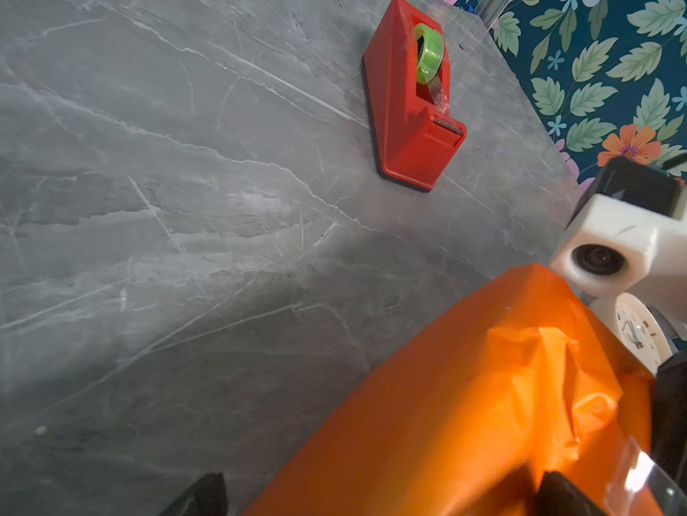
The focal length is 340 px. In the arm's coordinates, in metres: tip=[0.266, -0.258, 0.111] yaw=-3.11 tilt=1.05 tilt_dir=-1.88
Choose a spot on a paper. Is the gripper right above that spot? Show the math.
Paper: pixel (417, 439)
Where the gripper would land: (380, 496)
Offset right in the image: about 0.005 m
Offset up in the image: about 0.013 m
Image right, in the arm's axes = (cos(yaw), sin(yaw)) = (cos(-3.11), sin(-3.11)) = (-1.000, -0.032)
Image up, in the arm's axes = (-sin(yaw), cos(yaw)) = (0.032, -1.000)
Move = offset right * image right + offset up * image up = 0.005 * (-1.000, -0.032) + 0.013 * (0.032, -1.000) = (-0.005, -0.013) m
Goal = tip + move = (0.266, -0.258) + (-0.005, -0.013) = (0.261, -0.271) m
Distance to move = sqrt((-0.005)^2 + (-0.013)^2) = 0.014 m
Lined up (within 0.02 m)? 0.014 < 0.02, so yes
